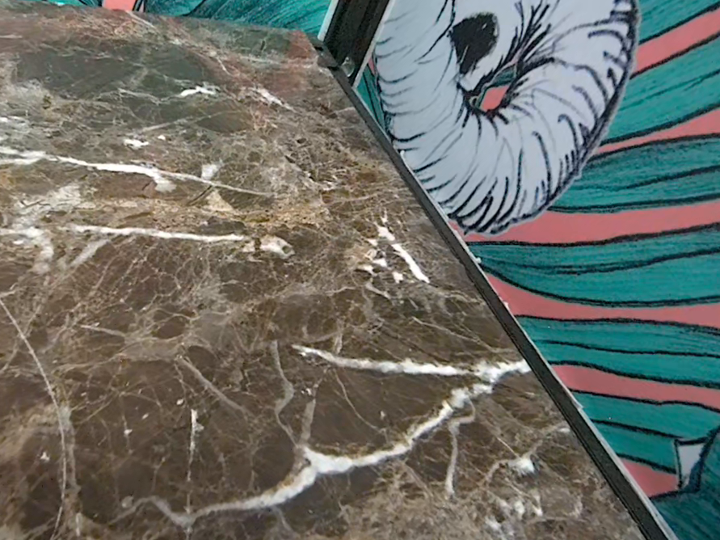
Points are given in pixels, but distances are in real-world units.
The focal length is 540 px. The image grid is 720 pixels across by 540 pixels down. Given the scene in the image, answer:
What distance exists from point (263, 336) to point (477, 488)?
9.8 centimetres

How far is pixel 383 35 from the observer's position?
18.96 inches

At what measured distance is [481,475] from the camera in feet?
0.76

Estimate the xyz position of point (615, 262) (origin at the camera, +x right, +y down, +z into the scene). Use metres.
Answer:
(0.131, -0.004, 0.339)

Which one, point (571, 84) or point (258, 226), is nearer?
point (258, 226)

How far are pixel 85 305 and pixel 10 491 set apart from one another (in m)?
0.07

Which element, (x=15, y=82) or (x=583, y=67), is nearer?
(x=15, y=82)

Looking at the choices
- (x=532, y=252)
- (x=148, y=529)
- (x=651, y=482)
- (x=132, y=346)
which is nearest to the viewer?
(x=148, y=529)

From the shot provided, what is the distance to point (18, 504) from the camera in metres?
0.14

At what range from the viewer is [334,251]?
11.09 inches

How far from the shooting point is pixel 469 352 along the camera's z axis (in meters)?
0.28

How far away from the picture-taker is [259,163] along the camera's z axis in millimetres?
305

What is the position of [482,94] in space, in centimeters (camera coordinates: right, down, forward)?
(7.8, -11.2, 40.7)

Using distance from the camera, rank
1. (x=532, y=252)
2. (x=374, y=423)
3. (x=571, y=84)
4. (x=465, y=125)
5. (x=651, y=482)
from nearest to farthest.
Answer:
(x=374, y=423) < (x=651, y=482) < (x=571, y=84) < (x=532, y=252) < (x=465, y=125)

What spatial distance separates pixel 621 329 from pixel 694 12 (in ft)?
0.49

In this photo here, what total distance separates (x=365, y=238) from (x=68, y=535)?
0.20 meters

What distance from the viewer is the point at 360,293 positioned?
0.27 metres

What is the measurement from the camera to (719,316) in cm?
30.2

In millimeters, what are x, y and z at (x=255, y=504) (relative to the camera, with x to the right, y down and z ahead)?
(-36, 75, 181)

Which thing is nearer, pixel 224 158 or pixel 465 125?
pixel 224 158

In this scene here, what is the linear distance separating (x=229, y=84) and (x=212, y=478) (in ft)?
0.81

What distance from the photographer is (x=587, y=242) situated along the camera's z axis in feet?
1.15

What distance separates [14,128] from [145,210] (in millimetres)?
82
